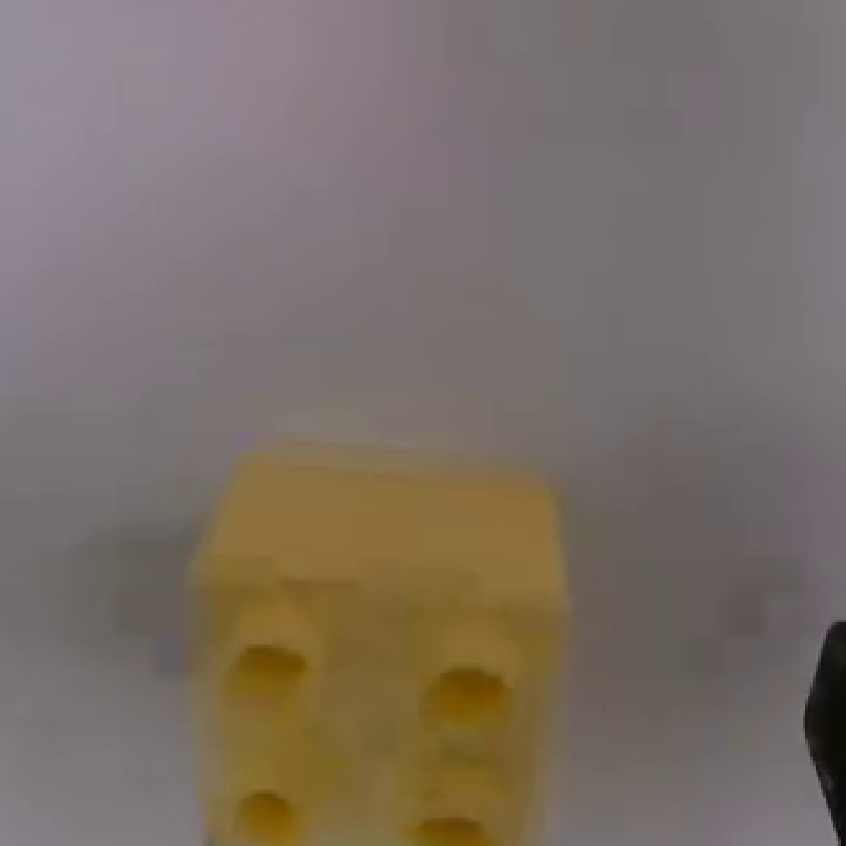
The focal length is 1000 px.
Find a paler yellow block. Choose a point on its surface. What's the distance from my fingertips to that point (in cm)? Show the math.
Where the fingertips would meet: pixel (328, 686), depth ≈ 9.5 cm
Paler yellow block: pixel (377, 590), depth ≈ 8.1 cm
Ahead = object depth − fingertip depth = 8.1 − 9.5 = -1.4 cm
Right of the fingertips ≈ 0.4 cm
Down from the fingertips ≈ -1.3 cm
Distance = √(ahead² + right² + down²) = √((-1.4)² + 0.4² + (-1.3)²) = 2.0 cm
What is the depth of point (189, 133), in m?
0.09
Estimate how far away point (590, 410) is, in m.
0.10
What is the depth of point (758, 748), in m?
0.11
